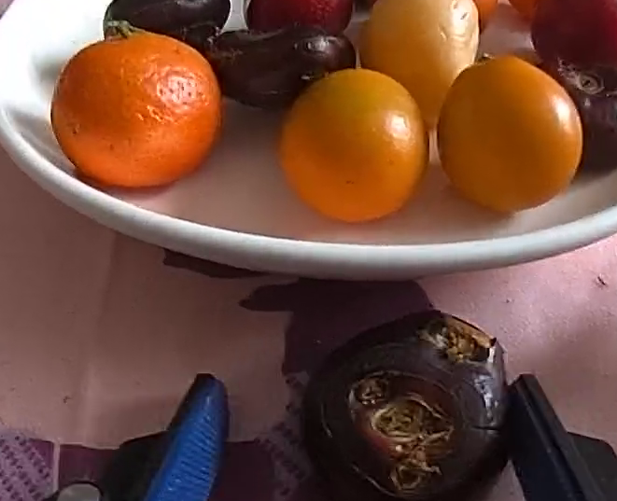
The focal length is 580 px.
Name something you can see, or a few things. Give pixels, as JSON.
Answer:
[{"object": "dark water chestnut", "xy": [406, 425]}, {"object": "white plate", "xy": [36, 118]}]

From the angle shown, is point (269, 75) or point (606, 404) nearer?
point (606, 404)

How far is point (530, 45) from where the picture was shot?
0.202m

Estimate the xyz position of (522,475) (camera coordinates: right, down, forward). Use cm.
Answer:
(4.0, 4.4, 9.9)

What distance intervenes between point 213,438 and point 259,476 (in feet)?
0.053

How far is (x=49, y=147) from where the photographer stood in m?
0.139

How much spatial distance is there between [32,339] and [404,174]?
104 mm

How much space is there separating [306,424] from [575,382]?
67 mm

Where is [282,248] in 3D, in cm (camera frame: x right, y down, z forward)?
(-0.5, 0.0, 10.4)

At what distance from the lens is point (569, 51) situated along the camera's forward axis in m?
0.171

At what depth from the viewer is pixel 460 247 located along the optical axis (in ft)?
0.338

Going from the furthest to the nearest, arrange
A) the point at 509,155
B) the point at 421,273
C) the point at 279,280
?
the point at 279,280
the point at 509,155
the point at 421,273

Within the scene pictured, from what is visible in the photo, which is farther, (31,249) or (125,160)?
(31,249)

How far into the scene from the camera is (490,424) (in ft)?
0.335

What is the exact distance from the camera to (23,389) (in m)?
0.130

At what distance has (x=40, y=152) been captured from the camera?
13.0 centimetres

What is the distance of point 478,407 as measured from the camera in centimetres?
10.3

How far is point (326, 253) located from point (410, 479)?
0.044 meters
